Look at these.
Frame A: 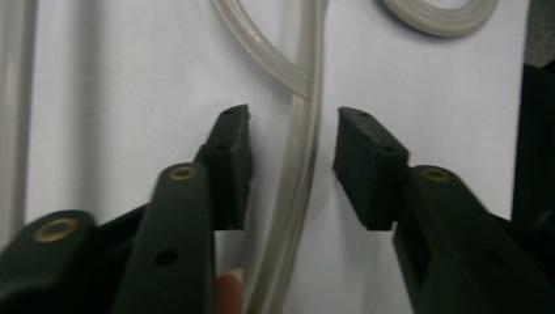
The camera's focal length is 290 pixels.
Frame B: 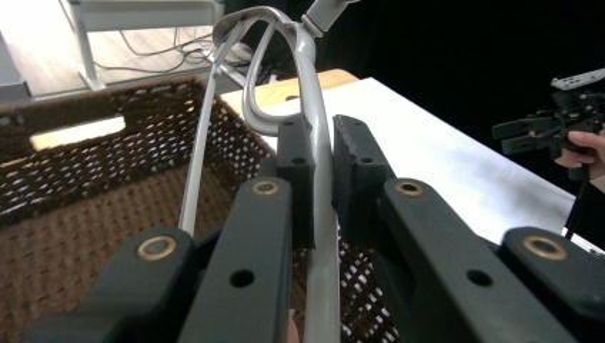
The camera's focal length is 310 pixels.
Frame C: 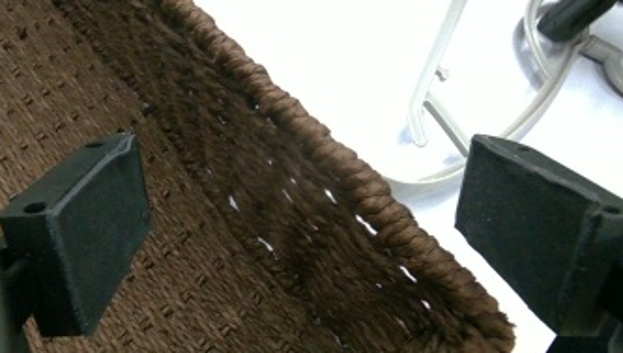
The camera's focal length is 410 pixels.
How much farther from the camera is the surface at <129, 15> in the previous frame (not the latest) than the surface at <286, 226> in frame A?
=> 145.4 centimetres.
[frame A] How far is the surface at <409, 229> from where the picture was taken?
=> Approximately 7.4 centimetres.
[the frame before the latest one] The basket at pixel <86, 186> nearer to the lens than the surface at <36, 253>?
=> No.
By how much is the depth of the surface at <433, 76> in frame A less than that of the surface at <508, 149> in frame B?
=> 36.6 centimetres.
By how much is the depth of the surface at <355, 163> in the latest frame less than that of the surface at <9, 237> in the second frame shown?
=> 18.1 centimetres.
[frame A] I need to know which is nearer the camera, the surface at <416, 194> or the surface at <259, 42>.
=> The surface at <416, 194>.
